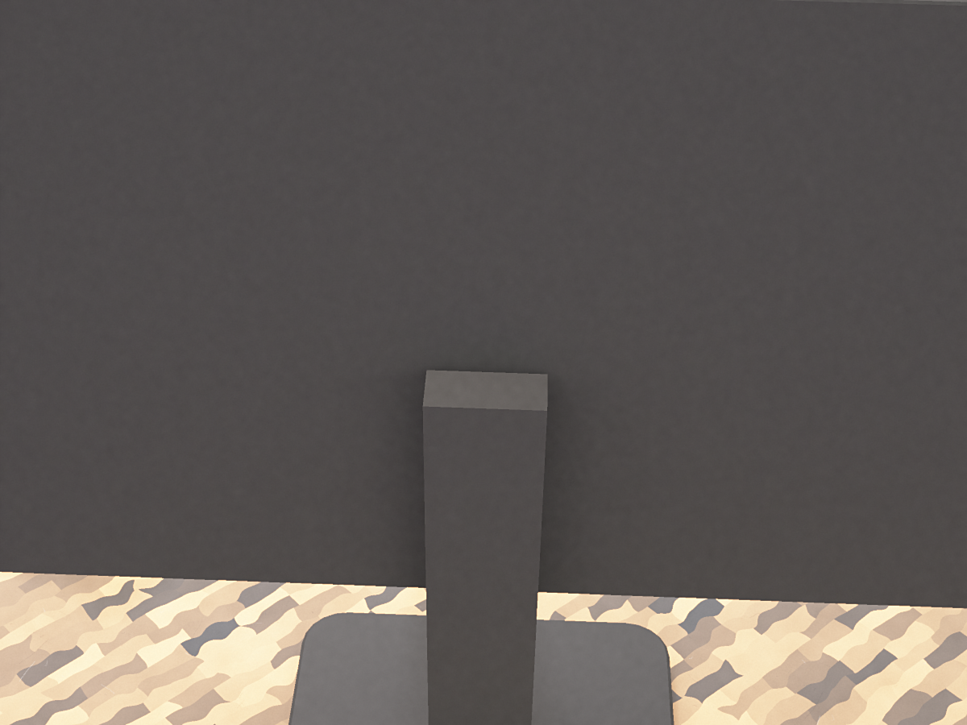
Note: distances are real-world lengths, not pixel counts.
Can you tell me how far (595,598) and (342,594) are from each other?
15.8 centimetres

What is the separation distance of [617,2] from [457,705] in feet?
1.31

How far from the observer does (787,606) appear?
968mm

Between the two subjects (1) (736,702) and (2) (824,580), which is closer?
(2) (824,580)

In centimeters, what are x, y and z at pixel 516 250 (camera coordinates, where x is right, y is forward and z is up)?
(1.4, 66.3, 4.8)

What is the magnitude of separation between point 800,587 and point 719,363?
0.16 m

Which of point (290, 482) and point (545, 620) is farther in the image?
point (545, 620)

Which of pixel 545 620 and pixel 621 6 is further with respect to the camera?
pixel 545 620

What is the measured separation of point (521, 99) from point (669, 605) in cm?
44.7

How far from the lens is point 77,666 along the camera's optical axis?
925 mm

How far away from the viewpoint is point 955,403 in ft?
2.32

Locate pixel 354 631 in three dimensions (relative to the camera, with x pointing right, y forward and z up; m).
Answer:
(-0.078, 0.935, -0.162)

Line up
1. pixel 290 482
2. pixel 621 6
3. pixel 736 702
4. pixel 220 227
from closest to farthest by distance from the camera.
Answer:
pixel 621 6
pixel 220 227
pixel 290 482
pixel 736 702

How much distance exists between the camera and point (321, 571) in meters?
0.80

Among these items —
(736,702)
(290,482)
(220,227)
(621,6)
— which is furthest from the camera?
(736,702)

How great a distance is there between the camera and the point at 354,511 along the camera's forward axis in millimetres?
768

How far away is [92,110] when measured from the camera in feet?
2.06

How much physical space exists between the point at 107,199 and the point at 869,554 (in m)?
0.41

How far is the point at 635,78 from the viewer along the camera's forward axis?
60.8 centimetres

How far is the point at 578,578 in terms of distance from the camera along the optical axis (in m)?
0.79

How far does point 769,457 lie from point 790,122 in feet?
0.60

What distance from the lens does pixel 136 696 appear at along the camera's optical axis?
2.982 ft

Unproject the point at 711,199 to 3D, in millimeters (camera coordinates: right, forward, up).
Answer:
(94, 642, 67)
